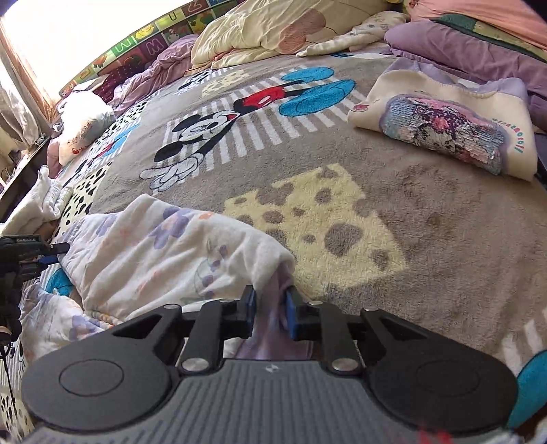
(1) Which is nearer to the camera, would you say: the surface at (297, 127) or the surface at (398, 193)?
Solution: surface at (398, 193)
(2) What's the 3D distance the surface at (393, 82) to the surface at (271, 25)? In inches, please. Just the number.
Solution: 21.1
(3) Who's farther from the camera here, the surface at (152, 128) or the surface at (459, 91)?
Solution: surface at (152, 128)
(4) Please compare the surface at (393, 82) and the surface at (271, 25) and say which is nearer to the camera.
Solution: surface at (393, 82)
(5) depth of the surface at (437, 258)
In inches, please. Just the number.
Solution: 5.9
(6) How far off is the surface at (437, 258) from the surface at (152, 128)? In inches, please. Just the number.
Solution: 25.8
